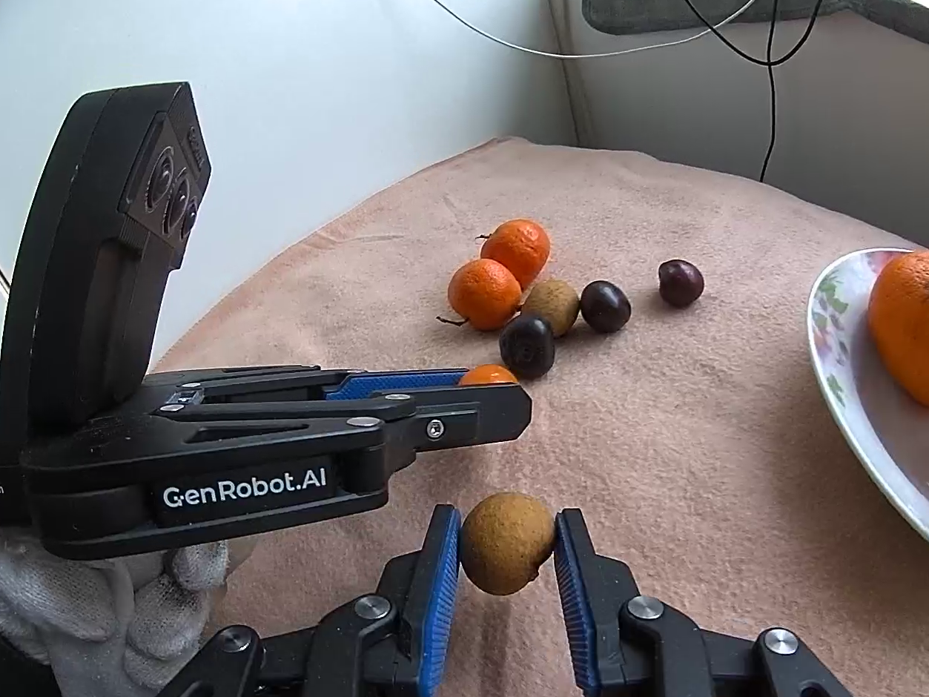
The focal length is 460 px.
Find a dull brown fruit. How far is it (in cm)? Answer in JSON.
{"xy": [506, 542], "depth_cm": 10.4}
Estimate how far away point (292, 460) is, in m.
0.08
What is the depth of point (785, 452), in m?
0.15
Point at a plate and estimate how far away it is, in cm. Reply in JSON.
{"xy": [841, 381], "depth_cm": 13.4}
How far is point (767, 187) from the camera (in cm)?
27.7
